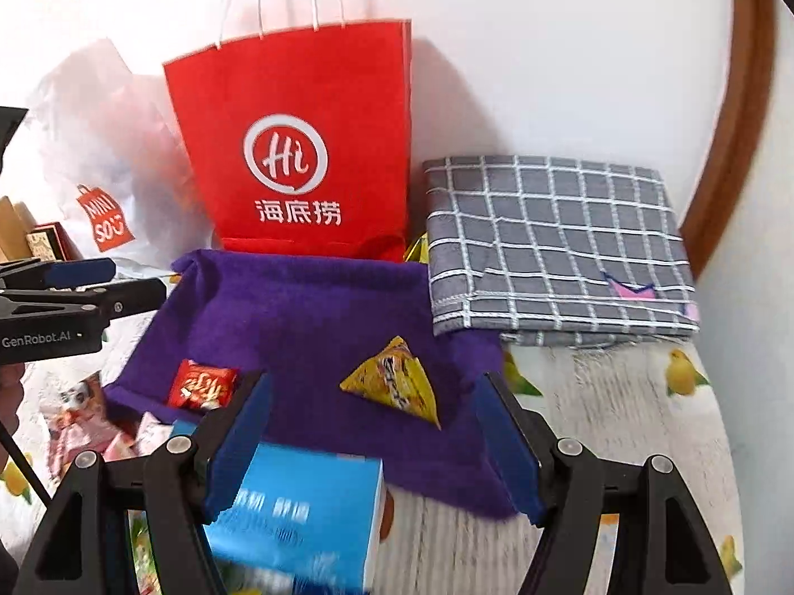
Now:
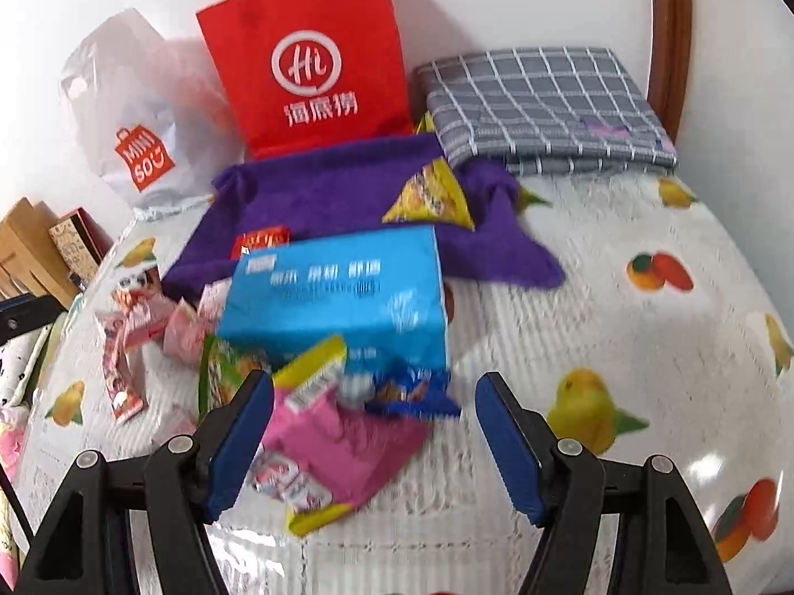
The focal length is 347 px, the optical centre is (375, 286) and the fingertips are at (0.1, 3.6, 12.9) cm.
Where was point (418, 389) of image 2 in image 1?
out of view
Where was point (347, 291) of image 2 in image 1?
[268, 532]
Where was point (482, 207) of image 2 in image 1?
[459, 393]
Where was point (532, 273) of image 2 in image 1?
[486, 504]
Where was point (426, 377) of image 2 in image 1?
out of view
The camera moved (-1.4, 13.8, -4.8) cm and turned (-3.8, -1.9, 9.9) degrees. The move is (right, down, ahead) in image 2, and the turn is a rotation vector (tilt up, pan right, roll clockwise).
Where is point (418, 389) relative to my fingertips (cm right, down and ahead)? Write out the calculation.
Same point in image 1: out of view, so can't triangulate
Depth ≈ 19.5 cm
Right of the camera ≈ 2.5 cm
Down from the camera ≈ 6.0 cm
From the fingertips = (right, down, depth) - fingertips = (2.5, 6.0, 19.5) - (0.1, 3.6, 12.9) = (2.4, 2.4, 6.6) cm
Is that point where the fingertips would close? no
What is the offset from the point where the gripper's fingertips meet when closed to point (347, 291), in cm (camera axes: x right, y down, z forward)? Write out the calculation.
Same point in image 1: (268, 532)
Lens distortion: too large to triangulate
Depth ≈ 21.8 cm
Right of the camera = (x - centre x) × depth / focal length = (347 - 375) × 21.8 / 347 = -1.8 cm
Down from the camera = (y - centre y) × depth / focal length = (291 - 286) × 21.8 / 347 = 0.3 cm
From the fingertips = (right, down, depth) - fingertips = (-1.8, 0.3, 21.8) - (0.1, 3.6, 12.9) = (-1.9, -3.3, 8.9) cm
Is that point where the fingertips would close? no
